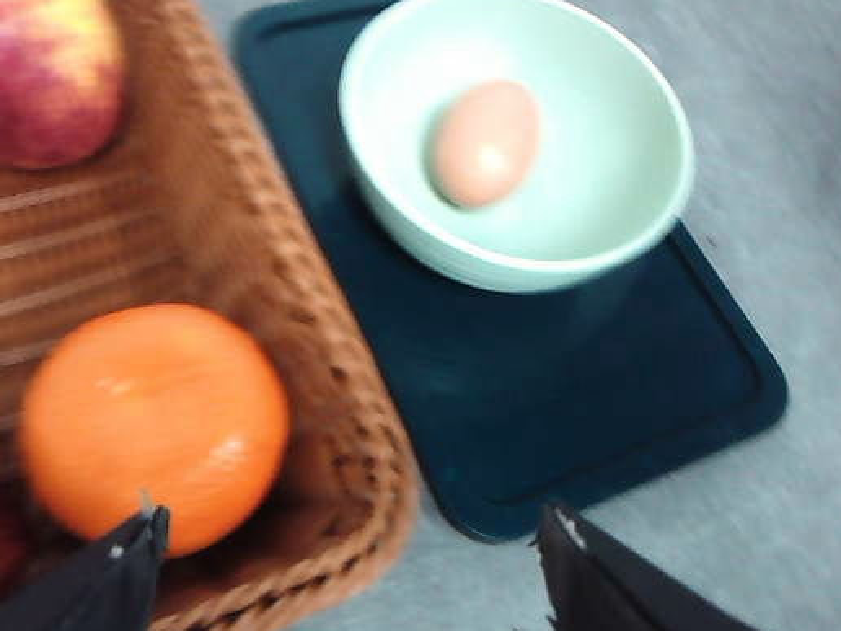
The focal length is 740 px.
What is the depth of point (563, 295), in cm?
32.8
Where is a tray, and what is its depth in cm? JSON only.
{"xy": [584, 401], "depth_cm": 30.5}
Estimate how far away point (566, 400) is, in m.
0.304
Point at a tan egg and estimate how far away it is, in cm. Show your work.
Position in the image: (484, 142)
Edge pixels: (440, 190), (532, 98)
Span in the image = √((532 - 440)² + (190 - 98)²) = 130 px
Physical span ≈ 6.1 cm
Depth = focal length · physical span / span in the image = 740 · 6.1 / 130 = 34.7 cm
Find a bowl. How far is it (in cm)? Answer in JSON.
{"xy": [584, 204], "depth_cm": 32.5}
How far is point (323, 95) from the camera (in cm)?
35.4
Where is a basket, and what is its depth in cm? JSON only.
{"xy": [227, 204], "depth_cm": 26.4}
